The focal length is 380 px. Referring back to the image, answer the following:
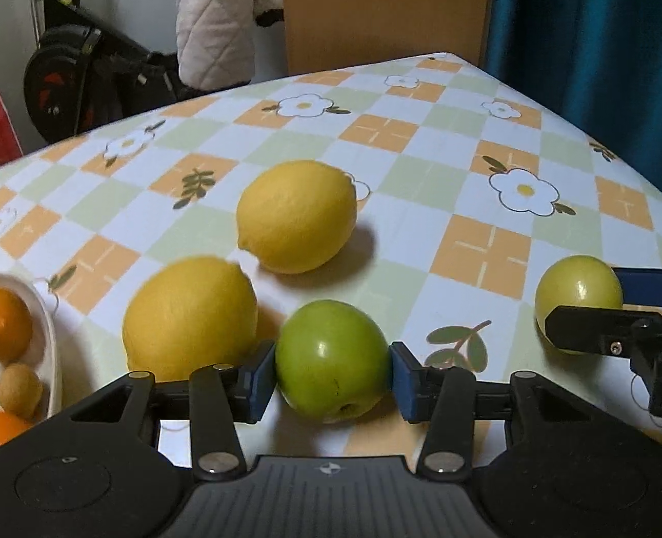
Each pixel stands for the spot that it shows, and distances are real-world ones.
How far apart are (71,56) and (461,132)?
3.728 feet

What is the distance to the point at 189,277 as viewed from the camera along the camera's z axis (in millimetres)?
145

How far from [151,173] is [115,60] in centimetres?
65.1

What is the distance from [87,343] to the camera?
18.4cm

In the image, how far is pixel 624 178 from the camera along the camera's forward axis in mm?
268

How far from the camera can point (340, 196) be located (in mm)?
187

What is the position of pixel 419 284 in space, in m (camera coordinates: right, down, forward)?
(0.048, 0.008, 0.205)

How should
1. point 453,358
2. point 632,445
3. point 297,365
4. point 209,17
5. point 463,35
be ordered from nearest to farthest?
1. point 632,445
2. point 297,365
3. point 453,358
4. point 463,35
5. point 209,17

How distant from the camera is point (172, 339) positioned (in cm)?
13.2

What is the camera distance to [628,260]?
0.21m

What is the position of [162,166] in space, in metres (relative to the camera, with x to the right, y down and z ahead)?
(-0.143, -0.086, 0.295)

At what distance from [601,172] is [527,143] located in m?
0.08

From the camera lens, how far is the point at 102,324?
0.19 m

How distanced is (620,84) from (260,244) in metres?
0.47

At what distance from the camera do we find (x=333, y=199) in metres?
0.18

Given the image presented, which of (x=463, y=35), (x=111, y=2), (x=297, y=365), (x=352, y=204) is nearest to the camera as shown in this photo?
(x=297, y=365)

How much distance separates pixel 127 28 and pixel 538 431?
1521 mm

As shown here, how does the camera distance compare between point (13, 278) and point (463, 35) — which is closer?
point (13, 278)

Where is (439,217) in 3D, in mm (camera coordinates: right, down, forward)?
(70, -33, 239)

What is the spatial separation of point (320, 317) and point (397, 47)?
0.53 m

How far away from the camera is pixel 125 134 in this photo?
346mm

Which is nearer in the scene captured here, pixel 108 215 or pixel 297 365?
pixel 297 365

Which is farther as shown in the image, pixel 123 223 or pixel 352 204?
pixel 123 223
